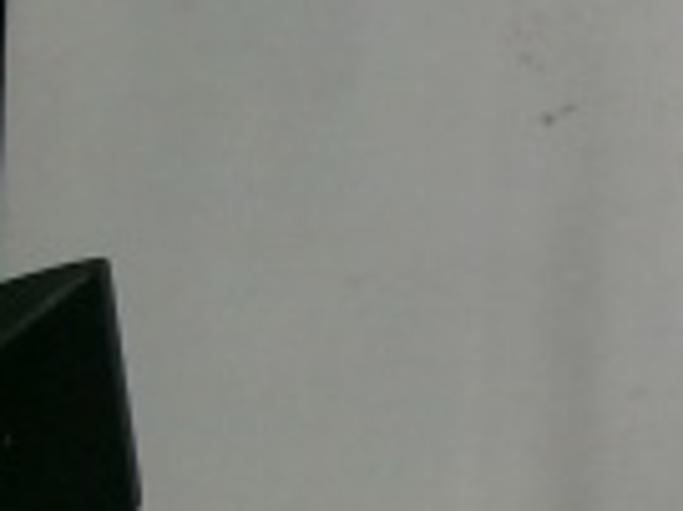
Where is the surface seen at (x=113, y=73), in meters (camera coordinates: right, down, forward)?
(-0.048, -0.040, 0.256)

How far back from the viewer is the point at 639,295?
9.17 inches

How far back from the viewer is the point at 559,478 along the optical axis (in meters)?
0.232

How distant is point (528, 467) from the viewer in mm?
233

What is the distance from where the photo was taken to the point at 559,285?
0.236 meters

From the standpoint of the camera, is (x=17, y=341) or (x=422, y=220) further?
(x=422, y=220)

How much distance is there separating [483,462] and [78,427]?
0.154 m

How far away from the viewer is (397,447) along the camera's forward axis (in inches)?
9.38

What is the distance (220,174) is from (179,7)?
0.039m

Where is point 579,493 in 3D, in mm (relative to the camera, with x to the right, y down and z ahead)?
(51, 51, 231)

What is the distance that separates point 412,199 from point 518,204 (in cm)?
2.3

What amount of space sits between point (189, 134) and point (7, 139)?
4.0 centimetres

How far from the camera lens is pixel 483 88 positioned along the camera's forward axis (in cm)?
24.3

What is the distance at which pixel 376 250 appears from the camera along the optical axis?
0.243 m

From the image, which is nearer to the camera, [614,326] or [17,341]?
[17,341]

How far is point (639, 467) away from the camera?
0.229 metres

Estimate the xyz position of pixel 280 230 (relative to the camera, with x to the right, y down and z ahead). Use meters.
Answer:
(-0.012, -0.006, 0.247)

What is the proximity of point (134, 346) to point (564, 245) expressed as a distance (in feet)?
0.311

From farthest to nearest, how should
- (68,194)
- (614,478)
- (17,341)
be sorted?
1. (68,194)
2. (614,478)
3. (17,341)

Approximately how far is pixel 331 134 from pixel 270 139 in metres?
0.013

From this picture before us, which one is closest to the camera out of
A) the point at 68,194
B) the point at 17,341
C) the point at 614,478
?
the point at 17,341

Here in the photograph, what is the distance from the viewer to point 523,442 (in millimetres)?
234

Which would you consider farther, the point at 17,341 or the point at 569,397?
the point at 569,397
